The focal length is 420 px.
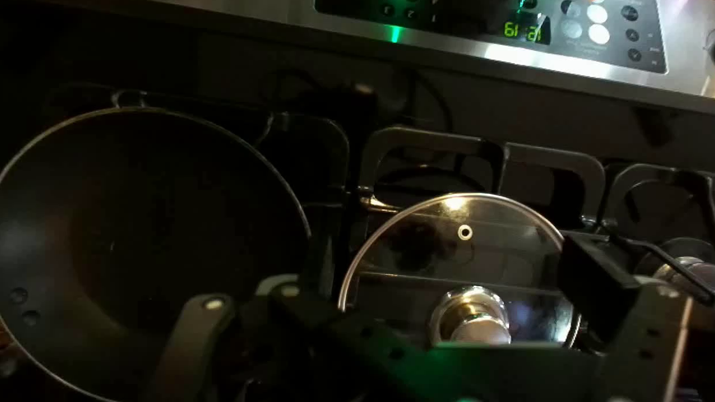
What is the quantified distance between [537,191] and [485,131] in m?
0.070

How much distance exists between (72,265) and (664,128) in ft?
1.608

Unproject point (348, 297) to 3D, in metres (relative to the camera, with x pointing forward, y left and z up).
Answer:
(0.312, 0.006, -0.071)

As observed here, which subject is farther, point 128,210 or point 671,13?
point 671,13

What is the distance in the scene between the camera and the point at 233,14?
327 millimetres

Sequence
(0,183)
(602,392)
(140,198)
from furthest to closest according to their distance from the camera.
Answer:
(140,198) > (0,183) > (602,392)

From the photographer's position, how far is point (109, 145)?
0.910 ft

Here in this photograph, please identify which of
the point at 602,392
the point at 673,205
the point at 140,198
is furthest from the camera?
the point at 673,205

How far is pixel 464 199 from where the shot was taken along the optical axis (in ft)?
0.992

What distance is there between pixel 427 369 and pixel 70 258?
0.310m

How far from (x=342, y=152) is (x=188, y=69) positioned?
0.449 ft

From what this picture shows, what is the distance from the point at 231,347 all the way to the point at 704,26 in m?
0.452

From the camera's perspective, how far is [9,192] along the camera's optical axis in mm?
260

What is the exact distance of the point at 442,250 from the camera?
12.24 inches

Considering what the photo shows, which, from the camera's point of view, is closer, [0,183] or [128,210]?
[0,183]

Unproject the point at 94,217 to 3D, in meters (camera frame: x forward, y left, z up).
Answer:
(0.299, 0.183, -0.012)

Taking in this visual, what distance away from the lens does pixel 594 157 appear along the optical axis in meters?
0.373

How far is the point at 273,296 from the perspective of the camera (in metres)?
0.112

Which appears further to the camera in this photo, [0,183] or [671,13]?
[671,13]

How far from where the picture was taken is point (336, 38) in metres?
0.336

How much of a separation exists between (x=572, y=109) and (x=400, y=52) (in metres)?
0.158

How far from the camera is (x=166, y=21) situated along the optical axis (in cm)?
32.5

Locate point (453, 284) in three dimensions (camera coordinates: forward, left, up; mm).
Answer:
(314, -72, -62)
